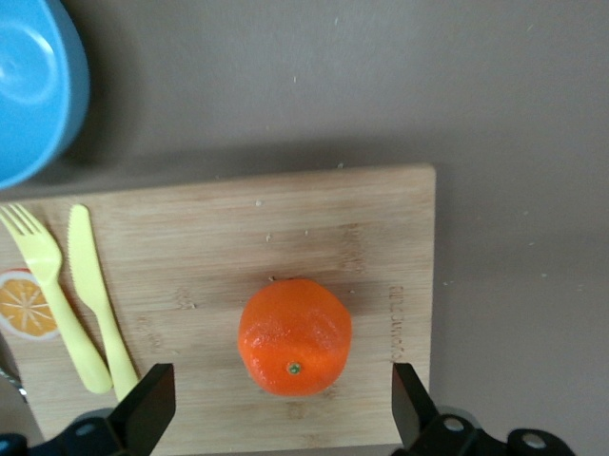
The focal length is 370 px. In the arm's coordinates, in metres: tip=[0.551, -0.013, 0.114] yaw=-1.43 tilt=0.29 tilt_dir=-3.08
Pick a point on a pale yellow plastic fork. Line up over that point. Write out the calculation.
Pale yellow plastic fork: at (48, 295)
Going straight down, the gripper lands at: (292, 292)
Gap right in the image ≈ -0.174 m
Gap up in the image ≈ -0.015 m
Image right, in the arm's axes = (cos(yaw), sin(yaw)) = (cos(-1.43), sin(-1.43)) = (0.140, -0.990)
Image up, in the arm's axes = (-sin(yaw), cos(yaw)) = (0.990, 0.140)
Move = gap right × image right + gap up × image up = -0.174 × (0.140, -0.990) + (-0.015) × (0.990, 0.140) = (-0.039, 0.170) m
Goal = tip + move = (0.551, -0.013) + (-0.039, 0.170) = (0.512, 0.157) m
Length of the move = √((-0.039)² + 0.170²) = 0.174 m
Lined up already (within 0.02 m)? 0.174 ≥ 0.02, so no
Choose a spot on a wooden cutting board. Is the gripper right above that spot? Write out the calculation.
Wooden cutting board: at (239, 247)
Going straight down, the gripper lands at: (292, 292)
Gap right in the image ≈ -0.038 m
Gap up in the image ≈ 0.016 m
Image right, in the arm's axes = (cos(yaw), sin(yaw)) = (cos(-1.43), sin(-1.43)) = (0.140, -0.990)
Image up, in the arm's axes = (-sin(yaw), cos(yaw)) = (0.990, 0.140)
Move = gap right × image right + gap up × image up = -0.038 × (0.140, -0.990) + 0.016 × (0.990, 0.140) = (0.011, 0.040) m
Goal = tip + move = (0.551, -0.013) + (0.011, 0.040) = (0.562, 0.027) m
Length of the move = √(0.011² + 0.040²) = 0.041 m
Lined up (within 0.02 m)? 0.041 ≥ 0.02, so no
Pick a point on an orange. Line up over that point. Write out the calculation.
Orange: at (293, 336)
Going straight down, the gripper lands at: (292, 292)
Gap right in the image ≈ 0.001 m
Gap up in the image ≈ -0.018 m
Image right, in the arm's axes = (cos(yaw), sin(yaw)) = (cos(-1.43), sin(-1.43)) = (0.140, -0.990)
Image up, in the arm's axes = (-sin(yaw), cos(yaw)) = (0.990, 0.140)
Move = gap right × image right + gap up × image up = 0.001 × (0.140, -0.990) + (-0.018) × (0.990, 0.140) = (-0.018, -0.004) m
Goal = tip + move = (0.551, -0.013) + (-0.018, -0.004) = (0.533, -0.017) m
Length of the move = √((-0.018)² + (-0.004)²) = 0.018 m
Lined up already (within 0.02 m)? 0.018 < 0.02, so yes
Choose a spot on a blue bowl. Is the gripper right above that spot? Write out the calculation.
Blue bowl: at (33, 85)
Going straight down, the gripper lands at: (292, 292)
Gap right in the image ≈ -0.149 m
Gap up in the image ≈ 0.122 m
Image right, in the arm's axes = (cos(yaw), sin(yaw)) = (cos(-1.43), sin(-1.43)) = (0.140, -0.990)
Image up, in the arm's axes = (-sin(yaw), cos(yaw)) = (0.990, 0.140)
Move = gap right × image right + gap up × image up = -0.149 × (0.140, -0.990) + 0.122 × (0.990, 0.140) = (0.100, 0.165) m
Goal = tip + move = (0.551, -0.013) + (0.100, 0.165) = (0.651, 0.152) m
Length of the move = √(0.100² + 0.165²) = 0.193 m
Lined up (within 0.02 m)? 0.193 ≥ 0.02, so no
